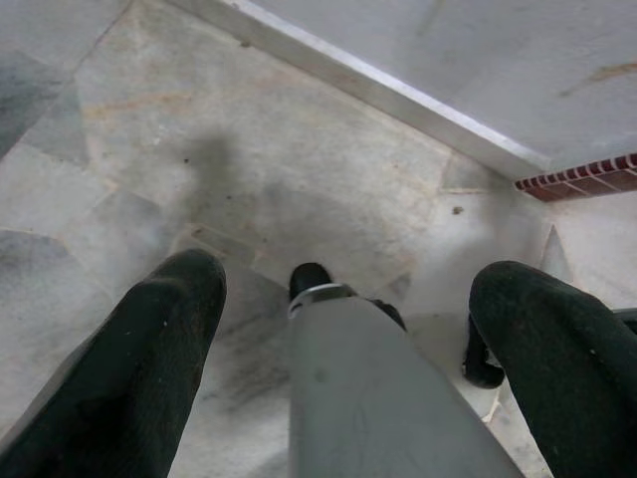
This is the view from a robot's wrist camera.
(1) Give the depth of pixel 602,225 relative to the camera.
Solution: Around 27.4 inches.
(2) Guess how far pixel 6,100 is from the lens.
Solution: 24.1 inches, roughly.
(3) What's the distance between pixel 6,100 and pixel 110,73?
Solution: About 6.3 inches.
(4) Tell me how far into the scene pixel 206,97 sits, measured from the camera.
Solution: Approximately 25.1 inches.
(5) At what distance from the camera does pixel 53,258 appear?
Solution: Around 24.2 inches.
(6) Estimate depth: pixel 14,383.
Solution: Close to 24.0 inches.
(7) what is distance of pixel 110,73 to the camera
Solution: Its depth is about 24.7 inches.
